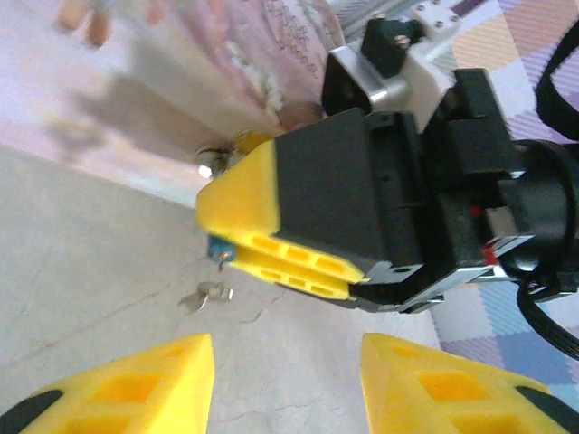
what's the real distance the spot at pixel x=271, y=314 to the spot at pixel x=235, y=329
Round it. 4 cm
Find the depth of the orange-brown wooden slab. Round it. no orange-brown wooden slab visible
